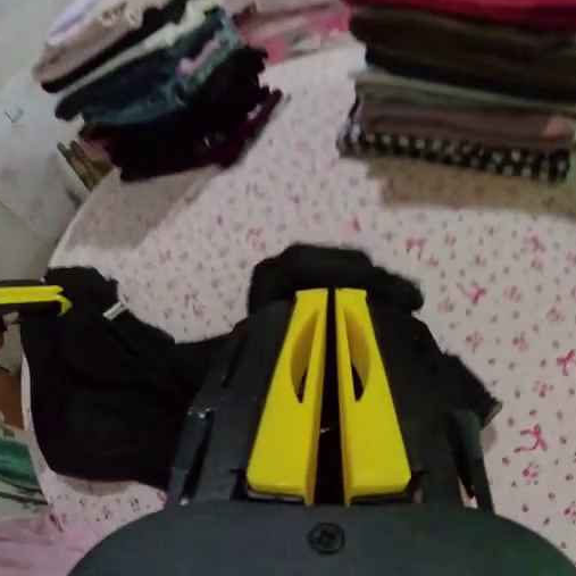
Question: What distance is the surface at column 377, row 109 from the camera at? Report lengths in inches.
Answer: 17.9 inches

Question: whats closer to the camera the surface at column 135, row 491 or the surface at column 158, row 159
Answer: the surface at column 135, row 491

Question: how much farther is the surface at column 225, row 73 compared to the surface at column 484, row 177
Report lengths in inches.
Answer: 7.0 inches

